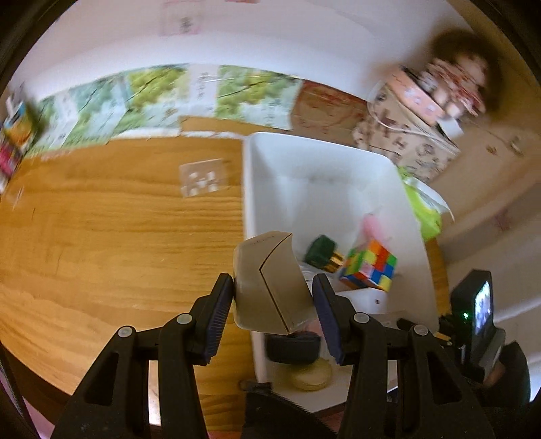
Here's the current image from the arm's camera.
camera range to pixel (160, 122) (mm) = 329
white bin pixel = (325, 176)
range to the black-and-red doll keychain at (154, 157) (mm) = Not in the image
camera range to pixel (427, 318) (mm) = 205
